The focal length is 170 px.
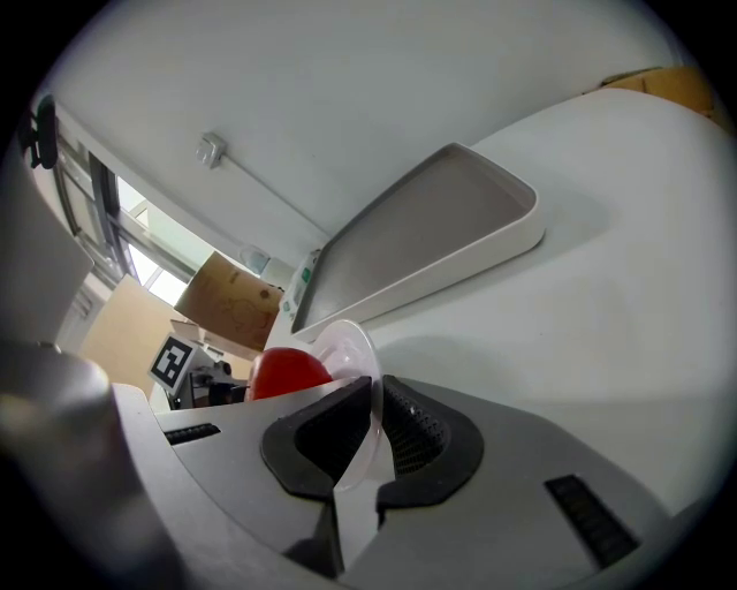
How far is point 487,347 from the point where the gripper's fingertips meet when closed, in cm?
8.7

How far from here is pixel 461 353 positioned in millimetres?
120

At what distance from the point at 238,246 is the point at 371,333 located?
71.7cm

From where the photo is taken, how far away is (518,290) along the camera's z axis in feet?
0.352

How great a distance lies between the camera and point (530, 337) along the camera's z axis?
8.9 centimetres

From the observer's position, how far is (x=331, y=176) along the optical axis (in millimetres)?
433

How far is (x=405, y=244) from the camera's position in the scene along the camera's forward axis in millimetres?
220

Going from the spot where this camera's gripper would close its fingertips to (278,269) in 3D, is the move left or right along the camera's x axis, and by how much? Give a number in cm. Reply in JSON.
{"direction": "left", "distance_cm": 28.5}

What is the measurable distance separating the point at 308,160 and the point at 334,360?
0.512m

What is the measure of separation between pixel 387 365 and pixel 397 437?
0.267 ft

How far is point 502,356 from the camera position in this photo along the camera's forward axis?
0.097 metres

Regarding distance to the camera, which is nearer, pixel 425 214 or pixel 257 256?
pixel 425 214

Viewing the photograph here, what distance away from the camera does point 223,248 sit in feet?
1.908

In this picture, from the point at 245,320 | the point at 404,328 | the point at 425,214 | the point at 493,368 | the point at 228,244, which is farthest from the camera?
the point at 245,320

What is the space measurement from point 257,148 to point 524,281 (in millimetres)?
644

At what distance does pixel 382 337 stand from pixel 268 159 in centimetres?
56.6

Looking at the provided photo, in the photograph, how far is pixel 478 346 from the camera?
0.369 feet

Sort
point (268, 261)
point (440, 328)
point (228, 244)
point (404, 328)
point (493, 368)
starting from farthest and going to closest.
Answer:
point (228, 244)
point (268, 261)
point (404, 328)
point (440, 328)
point (493, 368)

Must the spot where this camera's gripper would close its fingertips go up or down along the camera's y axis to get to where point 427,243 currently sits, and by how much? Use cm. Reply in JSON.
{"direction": "up", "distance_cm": 11.0}

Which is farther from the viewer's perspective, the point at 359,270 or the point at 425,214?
the point at 359,270

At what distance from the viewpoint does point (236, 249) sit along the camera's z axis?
593mm

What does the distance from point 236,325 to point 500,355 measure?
2.872 feet

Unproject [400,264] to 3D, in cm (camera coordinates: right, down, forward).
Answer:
(3.0, -3.5, 21.0)

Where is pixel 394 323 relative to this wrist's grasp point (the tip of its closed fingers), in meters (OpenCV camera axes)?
(0.028, -0.021, 0.078)

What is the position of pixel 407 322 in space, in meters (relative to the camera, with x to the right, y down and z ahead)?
(0.032, 0.029, 0.173)

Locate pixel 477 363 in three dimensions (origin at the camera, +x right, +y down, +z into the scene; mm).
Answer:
(71, 49, 107)

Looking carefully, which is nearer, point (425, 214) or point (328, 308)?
point (425, 214)
